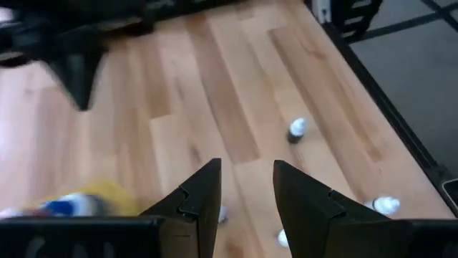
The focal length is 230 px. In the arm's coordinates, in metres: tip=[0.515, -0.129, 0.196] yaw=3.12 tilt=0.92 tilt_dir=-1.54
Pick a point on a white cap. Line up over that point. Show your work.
White cap: at (387, 204)
Where the gripper would land: (250, 232)
Error right in the picture: about 0.138 m
Error up in the picture: about 0.019 m
Picture right, in the arm's axes = (cos(yaw), sin(yaw)) = (cos(3.12), sin(3.12)) = (-1.000, 0.022)
Picture up, in the arm's axes = (-sin(yaw), cos(yaw)) = (-0.022, -1.000)
Move = error right * picture right + error up * picture up = 0.138 * (-1.000, 0.022) + 0.019 * (-0.022, -1.000) = (-0.138, -0.016) m
New position = tip + move = (0.515, -0.129) + (-0.138, -0.016) = (0.377, -0.145) m
Length of the move = sqrt((-0.138)^2 + (-0.016)^2) = 0.139 m
Lined up before moving (within 0.02 m)? 0.139 >= 0.02, so no
